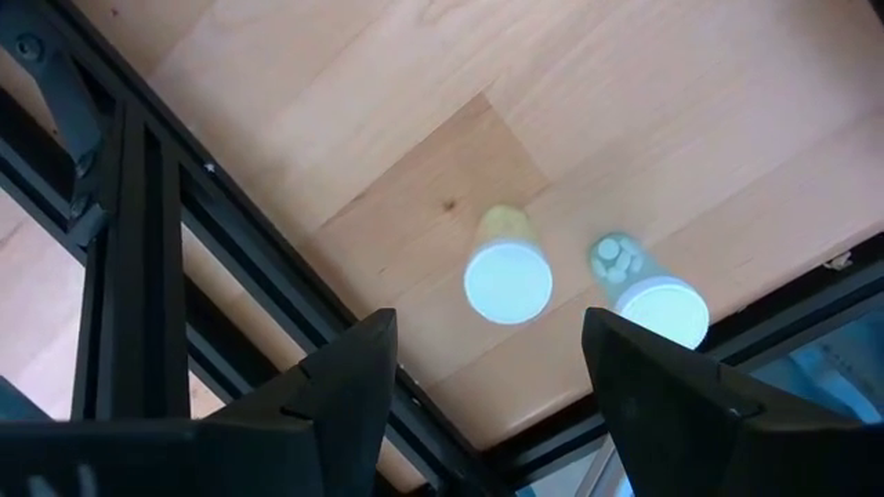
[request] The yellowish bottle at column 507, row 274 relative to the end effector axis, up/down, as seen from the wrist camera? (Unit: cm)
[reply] 0.4 cm up
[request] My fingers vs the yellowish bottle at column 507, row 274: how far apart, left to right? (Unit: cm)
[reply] 0.8 cm to the right
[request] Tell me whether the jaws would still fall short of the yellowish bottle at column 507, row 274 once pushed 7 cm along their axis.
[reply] no
